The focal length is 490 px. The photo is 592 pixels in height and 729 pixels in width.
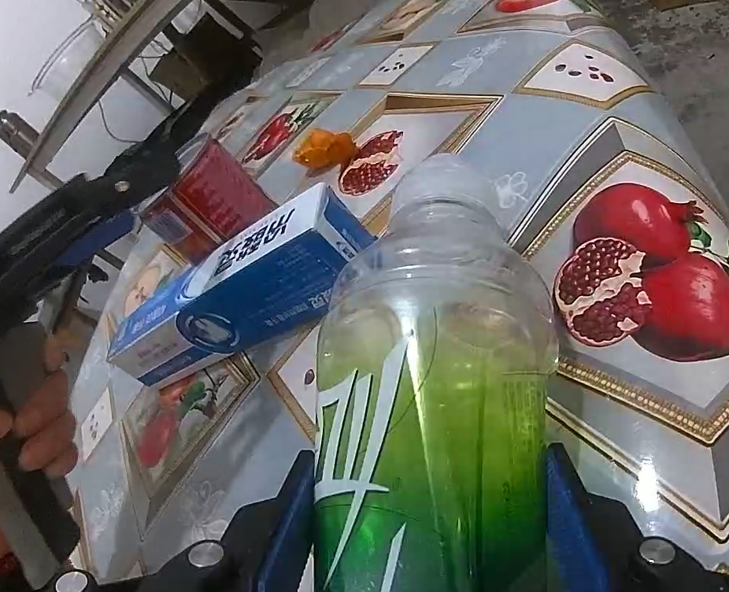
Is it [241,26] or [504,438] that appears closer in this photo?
[504,438]

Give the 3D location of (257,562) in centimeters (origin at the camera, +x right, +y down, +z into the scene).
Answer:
(-2.0, 4.6, 7.5)

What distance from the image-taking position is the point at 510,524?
9.1 cm

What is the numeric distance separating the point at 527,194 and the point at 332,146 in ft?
0.566

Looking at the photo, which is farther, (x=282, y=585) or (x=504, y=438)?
(x=504, y=438)

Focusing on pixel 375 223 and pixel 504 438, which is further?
pixel 375 223

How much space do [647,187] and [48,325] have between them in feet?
4.971

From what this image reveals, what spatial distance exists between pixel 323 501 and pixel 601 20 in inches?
14.34

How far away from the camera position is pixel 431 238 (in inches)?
5.00

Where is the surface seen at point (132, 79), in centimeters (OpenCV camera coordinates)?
(-81.3, -75.4, 141.8)

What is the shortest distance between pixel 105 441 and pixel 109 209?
9.97 inches

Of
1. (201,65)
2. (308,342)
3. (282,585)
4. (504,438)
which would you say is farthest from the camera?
(201,65)

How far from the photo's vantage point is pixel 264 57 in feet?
4.327

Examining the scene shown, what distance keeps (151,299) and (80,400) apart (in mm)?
244

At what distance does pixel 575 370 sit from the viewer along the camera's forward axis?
5.56 inches

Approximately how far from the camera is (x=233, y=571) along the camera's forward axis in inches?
2.87

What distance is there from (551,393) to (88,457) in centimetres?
39.2

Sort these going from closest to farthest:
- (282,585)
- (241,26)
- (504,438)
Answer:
(282,585) < (504,438) < (241,26)

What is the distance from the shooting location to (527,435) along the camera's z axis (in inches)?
4.02

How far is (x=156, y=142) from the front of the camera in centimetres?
118.6

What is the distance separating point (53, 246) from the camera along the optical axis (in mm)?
164

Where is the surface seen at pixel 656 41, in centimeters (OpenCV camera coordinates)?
(68.3, -65.1, 91.1)

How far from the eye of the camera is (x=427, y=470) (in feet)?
0.302
